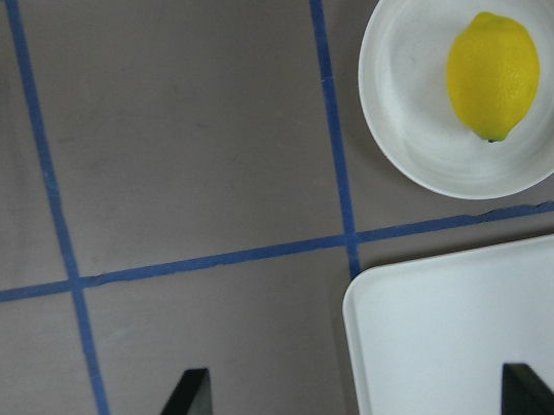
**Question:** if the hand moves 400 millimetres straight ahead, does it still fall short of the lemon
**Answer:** No.

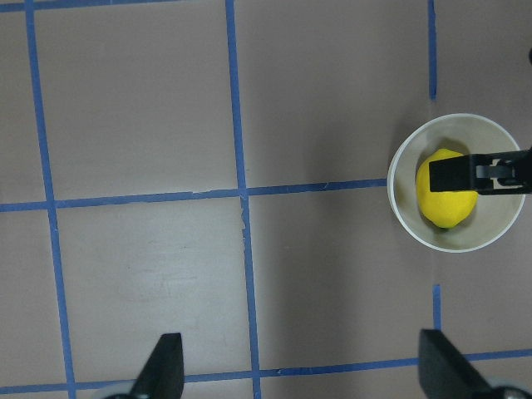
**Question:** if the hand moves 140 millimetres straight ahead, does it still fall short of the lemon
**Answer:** Yes.

